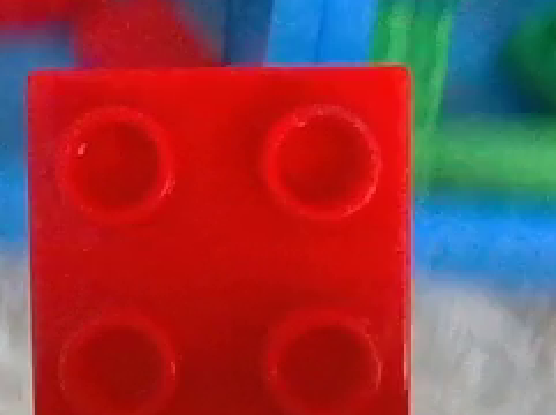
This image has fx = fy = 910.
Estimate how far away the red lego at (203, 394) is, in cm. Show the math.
Physical size ≈ 2.8 cm
Endpoints: (35, 394), (407, 394)
Apparent size = 407 - 35 = 372 px
Depth = focal length · physical size / apparent size = 910 · 2.8 / 372 = 6.8 cm
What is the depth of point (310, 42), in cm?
19.4
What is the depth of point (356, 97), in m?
0.068
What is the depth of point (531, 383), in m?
0.285
